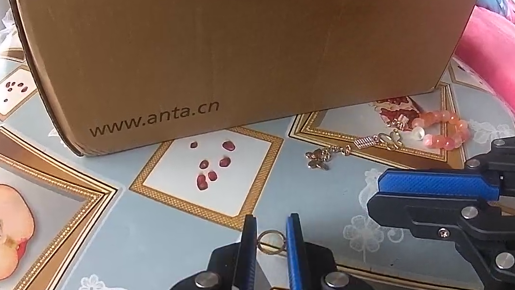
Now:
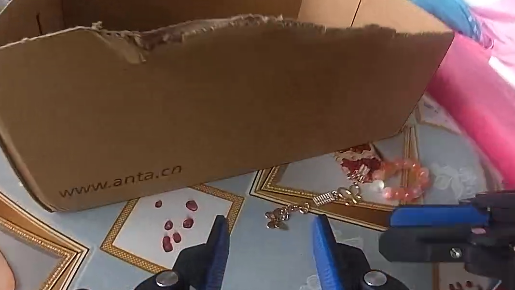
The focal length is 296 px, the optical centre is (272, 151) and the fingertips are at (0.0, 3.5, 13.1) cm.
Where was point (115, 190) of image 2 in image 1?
[149, 129]
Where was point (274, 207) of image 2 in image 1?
[314, 148]
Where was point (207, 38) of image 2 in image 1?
out of view
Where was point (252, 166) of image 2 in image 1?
[290, 110]
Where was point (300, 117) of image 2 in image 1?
[339, 56]
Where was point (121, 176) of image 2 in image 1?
[156, 112]
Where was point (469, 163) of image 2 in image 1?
[506, 121]
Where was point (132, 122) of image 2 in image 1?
[171, 47]
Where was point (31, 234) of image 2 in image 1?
[57, 179]
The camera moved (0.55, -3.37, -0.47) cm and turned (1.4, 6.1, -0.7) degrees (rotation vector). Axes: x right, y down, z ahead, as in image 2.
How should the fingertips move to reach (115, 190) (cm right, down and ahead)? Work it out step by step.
Same point in image 1: (149, 129)
Lens distortion: too large to triangulate
Estimated depth ≈ 15.9 cm
Right of the camera ≈ -9.4 cm
Down from the camera ≈ 2.4 cm
From the fingertips = (right, down, depth) − fingertips = (-9.4, 2.4, 15.9) − (0.0, 3.5, 13.1) = (-9.4, -1.1, 2.8) cm
Between the fingers? no
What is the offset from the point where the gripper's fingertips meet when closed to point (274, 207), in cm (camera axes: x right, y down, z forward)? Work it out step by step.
Same point in image 1: (314, 148)
Lens distortion: small
With the camera's turn undone = (314, 148) rotated by (-1.4, -6.1, 0.7) degrees = (282, 156)
Disparity in y = 156 − 207 = -51 px
Pixels from centre = 156 − 151 = 5 px
Depth = (focal length × move down − pixels from centre × move ahead) / disparity = (296 × (-3.37) − 5 × (-0.47)) / (-51) = (-997.52 − (-2.35)) / (-51) = -995.17 / (-51) = 19.5 cm
Right of the camera = (x − centre x) × depth / focal length = (274 − 272) × 19.5 / 296 = 0.1 cm
Down from the camera = (y − centre y) × depth / focal length = (207 − 151) × 19.5 / 296 = 3.7 cm
From the fingertips = (right, down, depth) − fingertips = (0.1, 3.7, 19.5) − (0.0, 3.5, 13.1) = (0.1, 0.2, 6.4) cm
Between the fingers? no
